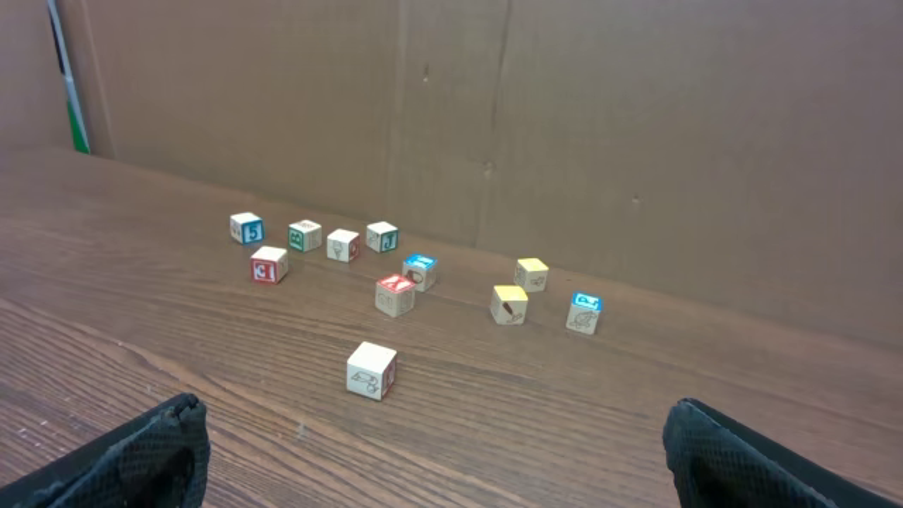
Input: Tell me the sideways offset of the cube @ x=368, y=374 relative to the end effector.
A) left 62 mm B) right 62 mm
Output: A) left 62 mm
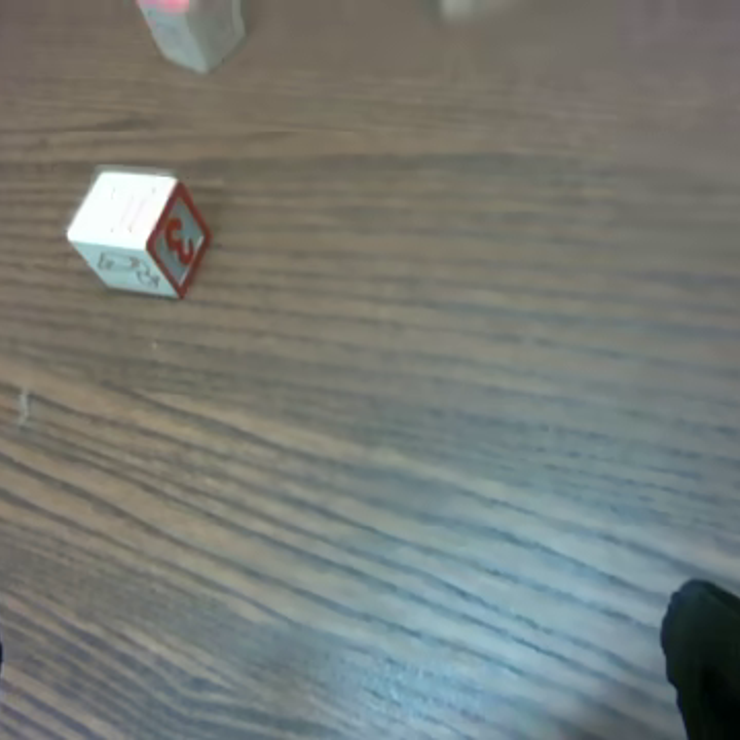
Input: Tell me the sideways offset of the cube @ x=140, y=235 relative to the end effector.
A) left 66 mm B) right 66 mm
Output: A) left 66 mm
